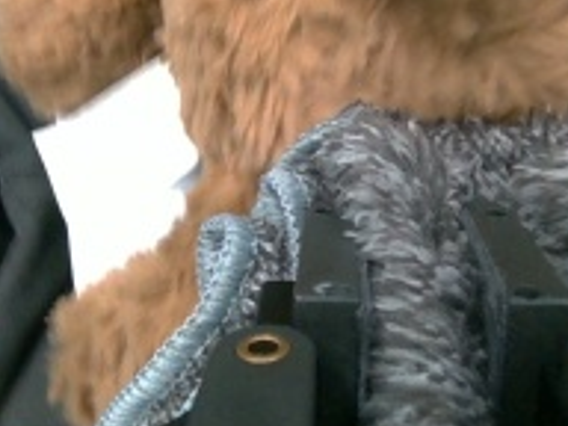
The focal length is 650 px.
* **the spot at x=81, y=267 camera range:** 21.8 cm
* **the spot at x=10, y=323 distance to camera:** 32.0 cm
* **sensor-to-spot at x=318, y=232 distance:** 9.4 cm
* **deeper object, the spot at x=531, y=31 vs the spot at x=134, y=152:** the spot at x=134, y=152
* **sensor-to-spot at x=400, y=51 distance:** 15.4 cm
